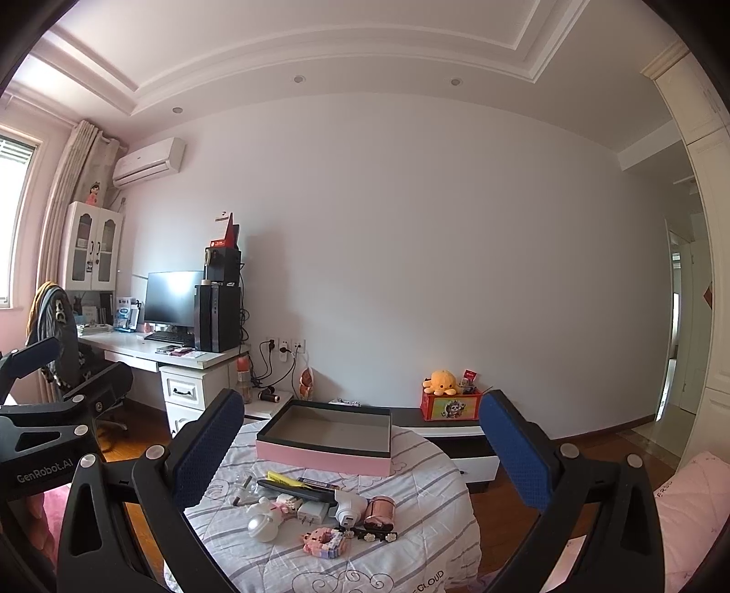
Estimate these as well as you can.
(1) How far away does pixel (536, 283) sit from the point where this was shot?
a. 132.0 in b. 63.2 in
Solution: b
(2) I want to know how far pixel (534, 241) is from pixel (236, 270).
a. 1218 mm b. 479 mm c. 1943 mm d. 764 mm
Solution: c
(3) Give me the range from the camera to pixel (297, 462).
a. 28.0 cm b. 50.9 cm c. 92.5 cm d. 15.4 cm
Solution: b
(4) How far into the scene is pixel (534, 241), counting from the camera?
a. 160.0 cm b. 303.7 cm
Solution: a
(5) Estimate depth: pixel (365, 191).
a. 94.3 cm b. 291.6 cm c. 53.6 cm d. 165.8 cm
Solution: d
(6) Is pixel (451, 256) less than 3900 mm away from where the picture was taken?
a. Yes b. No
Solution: a
